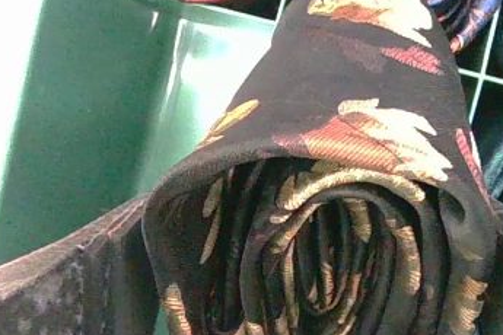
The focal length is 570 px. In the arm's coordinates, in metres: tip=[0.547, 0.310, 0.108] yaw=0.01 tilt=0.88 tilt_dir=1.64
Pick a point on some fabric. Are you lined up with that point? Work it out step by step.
Fabric: at (321, 235)
Going straight down, the gripper lands at: (314, 208)
Gap right in the image ≈ 0.003 m
Gap up in the image ≈ -0.005 m
Image right, in the arm's axes = (cos(yaw), sin(yaw)) = (cos(0.01), sin(0.01)) = (1.000, 0.010)
Image up, in the arm's axes = (-sin(yaw), cos(yaw)) = (-0.010, 1.000)
Move = gap right * image right + gap up * image up = 0.003 * (1.000, 0.010) + (-0.005) * (-0.010, 1.000) = (0.003, -0.005) m
Target = tip + move = (0.547, 0.310) + (0.003, -0.005) = (0.550, 0.305) m
Distance to move = sqrt(0.003^2 + (-0.005)^2) = 0.006 m
Lined up (within 0.02 m)? 0.006 < 0.02, so yes
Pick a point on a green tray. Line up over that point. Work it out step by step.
Green tray: at (133, 67)
Going straight down, the gripper lands at: (314, 208)
Gap right in the image ≈ -0.074 m
Gap up in the image ≈ 0.045 m
Image right, in the arm's axes = (cos(yaw), sin(yaw)) = (cos(0.01), sin(0.01)) = (1.000, 0.010)
Image up, in the arm's axes = (-sin(yaw), cos(yaw)) = (-0.010, 1.000)
Move = gap right * image right + gap up * image up = -0.074 * (1.000, 0.010) + 0.045 * (-0.010, 1.000) = (-0.074, 0.044) m
Target = tip + move = (0.547, 0.310) + (-0.074, 0.044) = (0.473, 0.354) m
Distance to move = sqrt((-0.074)^2 + 0.044^2) = 0.086 m
Lined up before moving (within 0.02 m)? 0.086 >= 0.02, so no
